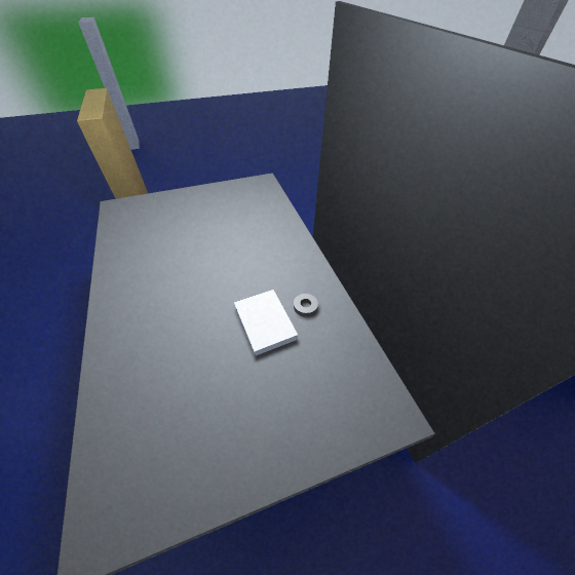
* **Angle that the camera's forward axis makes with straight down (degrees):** 41°
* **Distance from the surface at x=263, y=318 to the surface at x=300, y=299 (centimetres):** 12.6 centimeters
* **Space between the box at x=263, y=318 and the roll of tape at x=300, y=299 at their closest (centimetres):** 3.3 centimeters
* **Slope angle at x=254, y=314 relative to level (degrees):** 0°
